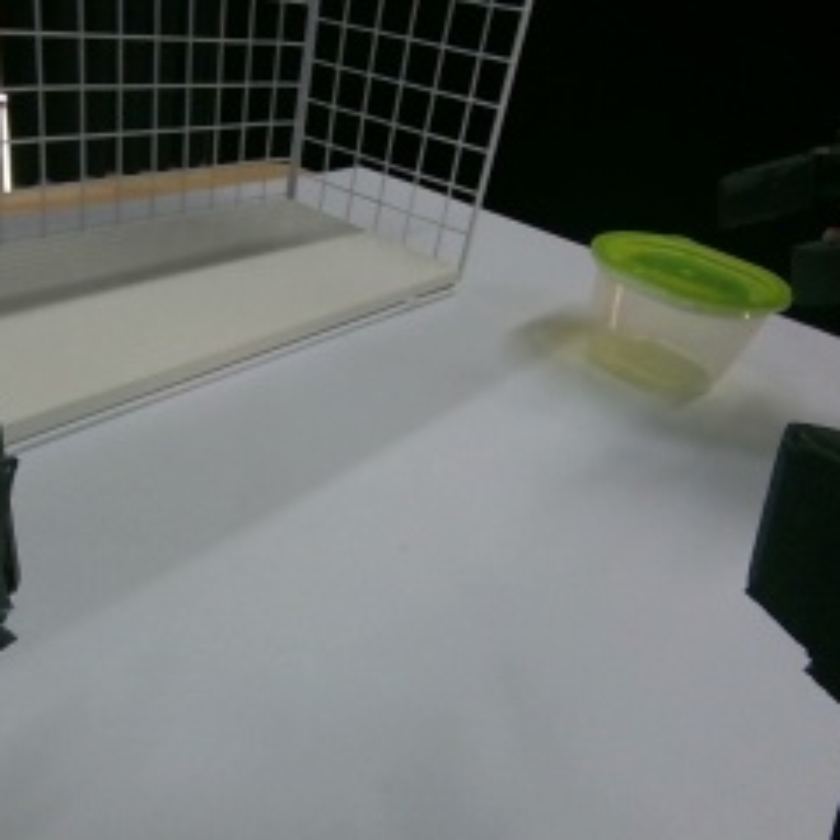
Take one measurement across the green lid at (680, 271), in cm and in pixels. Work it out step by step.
Real size ~ 10.0 cm
Edge pixels: (593, 242), (786, 306)
Size in pixels = sqrt((786 - 593)**2 + (306 - 242)**2) = 203 px
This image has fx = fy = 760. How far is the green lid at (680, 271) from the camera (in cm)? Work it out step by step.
Distance from the camera = focal length * real size / size in pixels = 760 * 10.0 / 203 = 37.4 cm
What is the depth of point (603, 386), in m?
0.41
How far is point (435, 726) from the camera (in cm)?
21.1
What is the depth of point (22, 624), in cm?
21.9
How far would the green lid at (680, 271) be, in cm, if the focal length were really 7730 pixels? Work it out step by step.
Distance from the camera = focal length * real size / size in pixels = 7730 * 10.0 / 203 = 380.8 cm
